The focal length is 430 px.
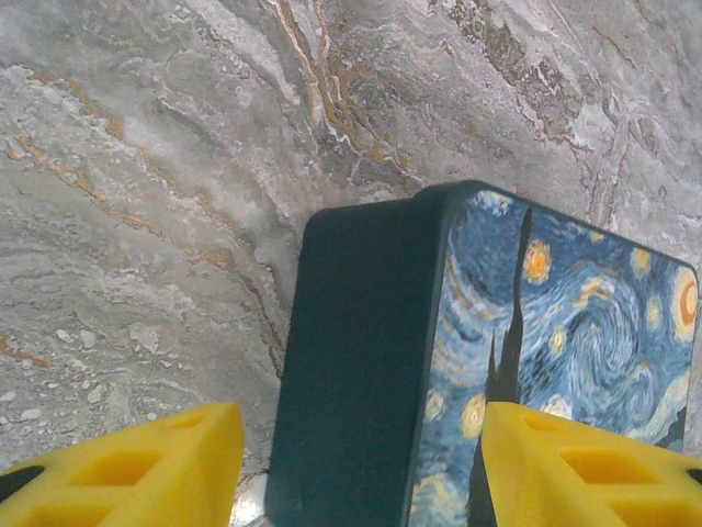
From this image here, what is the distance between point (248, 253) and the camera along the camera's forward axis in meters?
0.15

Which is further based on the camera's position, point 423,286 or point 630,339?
point 630,339

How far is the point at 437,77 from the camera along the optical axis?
204 millimetres

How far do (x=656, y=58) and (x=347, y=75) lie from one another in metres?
0.31

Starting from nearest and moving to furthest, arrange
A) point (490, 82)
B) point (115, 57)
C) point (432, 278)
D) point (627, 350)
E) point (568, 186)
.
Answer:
1. point (432, 278)
2. point (115, 57)
3. point (627, 350)
4. point (490, 82)
5. point (568, 186)

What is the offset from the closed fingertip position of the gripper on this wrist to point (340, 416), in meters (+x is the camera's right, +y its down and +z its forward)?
(-0.004, 0.010, 0.032)

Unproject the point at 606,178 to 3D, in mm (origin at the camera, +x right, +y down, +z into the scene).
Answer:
(182, -60, 301)

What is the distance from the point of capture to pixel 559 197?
26.9 centimetres

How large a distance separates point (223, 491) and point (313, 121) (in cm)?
13.1

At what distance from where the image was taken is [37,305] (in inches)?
4.69

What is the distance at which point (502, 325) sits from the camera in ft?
0.39

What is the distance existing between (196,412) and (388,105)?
150mm

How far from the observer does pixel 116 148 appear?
12.9 centimetres

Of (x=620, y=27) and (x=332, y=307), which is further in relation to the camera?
(x=620, y=27)

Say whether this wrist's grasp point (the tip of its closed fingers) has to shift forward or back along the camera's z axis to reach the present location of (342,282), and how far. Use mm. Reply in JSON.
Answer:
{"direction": "forward", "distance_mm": 42}

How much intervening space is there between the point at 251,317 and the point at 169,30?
0.10 m

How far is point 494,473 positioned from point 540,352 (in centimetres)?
5.5

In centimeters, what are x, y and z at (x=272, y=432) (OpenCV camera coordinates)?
(-2.9, 6.3, 16.2)

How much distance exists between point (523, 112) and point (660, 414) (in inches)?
6.53

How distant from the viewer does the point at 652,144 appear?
34.0 cm

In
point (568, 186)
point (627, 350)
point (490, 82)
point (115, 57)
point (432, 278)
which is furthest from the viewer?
point (568, 186)

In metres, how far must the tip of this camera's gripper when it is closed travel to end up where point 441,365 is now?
0.03

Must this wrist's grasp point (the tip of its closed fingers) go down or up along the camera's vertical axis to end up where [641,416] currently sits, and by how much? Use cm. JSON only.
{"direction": "down", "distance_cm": 2.7}

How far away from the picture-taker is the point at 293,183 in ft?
0.53

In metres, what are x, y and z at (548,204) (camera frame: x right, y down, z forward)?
(0.123, -0.036, 0.262)

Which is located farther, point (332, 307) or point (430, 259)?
point (332, 307)

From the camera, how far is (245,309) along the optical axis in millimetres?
154
